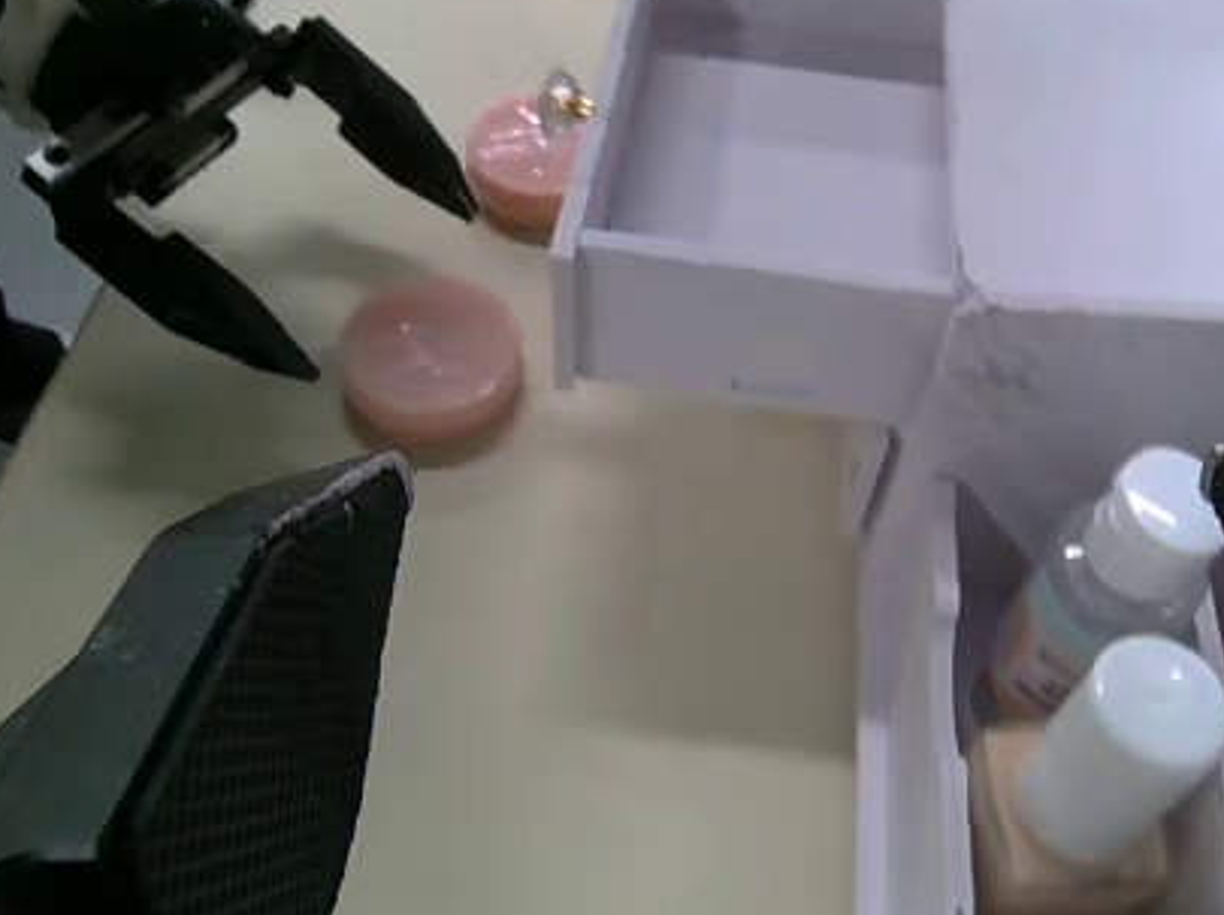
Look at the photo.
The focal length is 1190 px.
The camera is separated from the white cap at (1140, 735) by 0.19m.
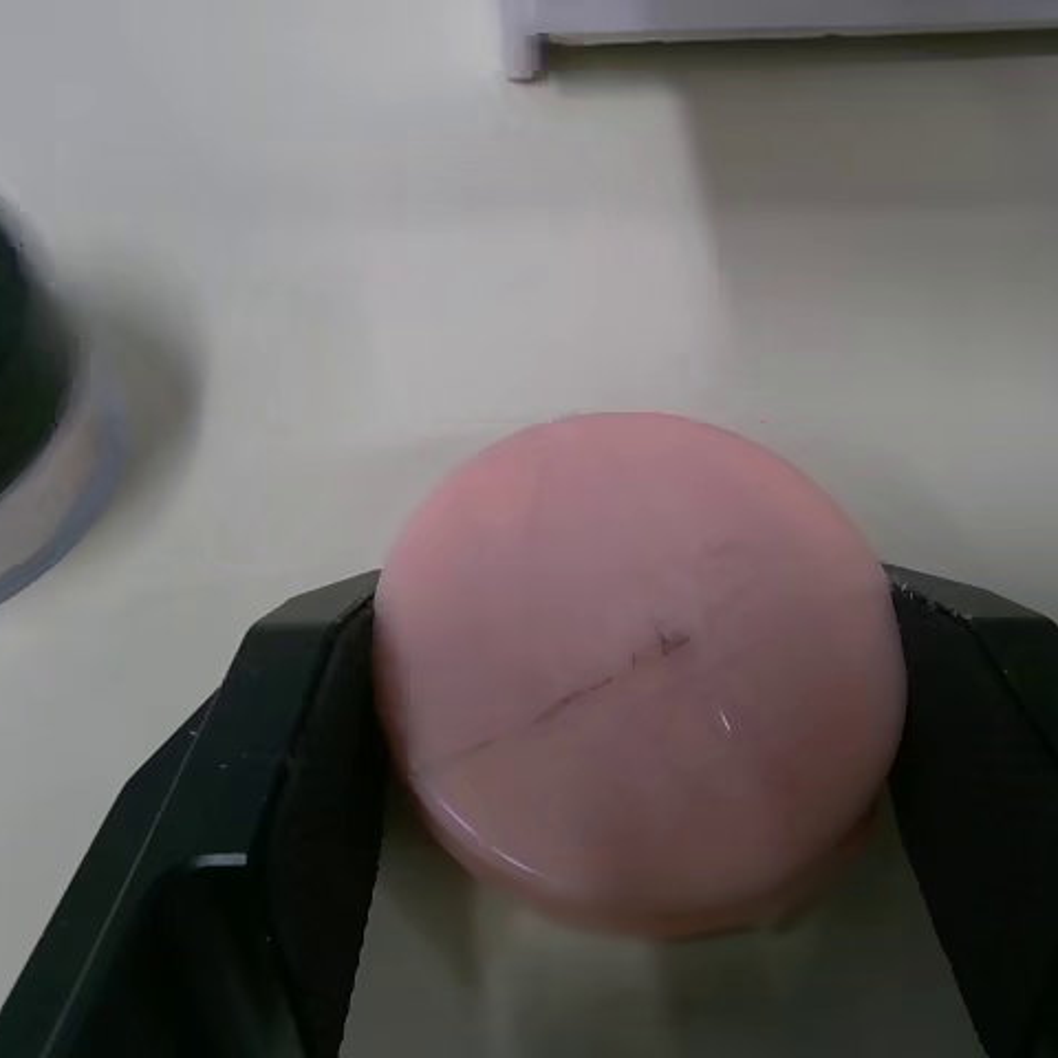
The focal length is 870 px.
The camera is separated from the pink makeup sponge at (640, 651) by 0.08m.
